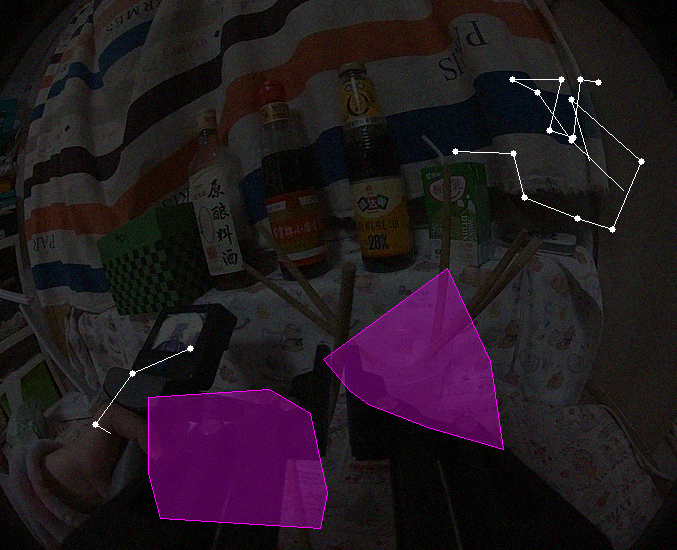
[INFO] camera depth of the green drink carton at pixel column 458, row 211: 23 cm.
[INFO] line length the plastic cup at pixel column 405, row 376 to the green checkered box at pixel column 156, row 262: 30 cm.
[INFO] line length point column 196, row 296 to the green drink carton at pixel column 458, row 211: 33 cm.
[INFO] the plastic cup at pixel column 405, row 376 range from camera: 18 cm.
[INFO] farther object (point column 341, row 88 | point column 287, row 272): Point column 287, row 272.
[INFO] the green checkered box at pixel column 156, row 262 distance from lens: 27 cm.
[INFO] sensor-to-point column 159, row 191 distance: 35 cm.
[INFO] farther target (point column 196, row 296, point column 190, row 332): Point column 196, row 296.
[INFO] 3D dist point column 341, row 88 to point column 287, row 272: 22 cm.
